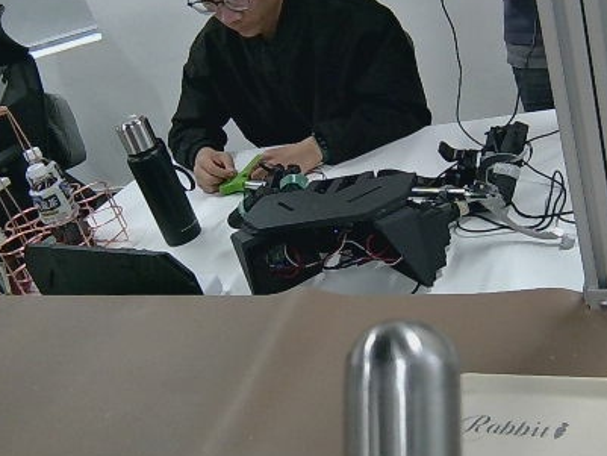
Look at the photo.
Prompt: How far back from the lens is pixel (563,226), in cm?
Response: 96.0 centimeters

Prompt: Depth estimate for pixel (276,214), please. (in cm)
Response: 99.5 centimeters

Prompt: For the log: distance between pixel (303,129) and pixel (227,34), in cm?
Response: 27.6 centimeters

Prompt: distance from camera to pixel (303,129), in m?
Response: 1.607 meters

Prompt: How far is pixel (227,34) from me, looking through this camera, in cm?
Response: 160.2 centimeters

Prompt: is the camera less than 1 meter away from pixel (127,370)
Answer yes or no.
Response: yes

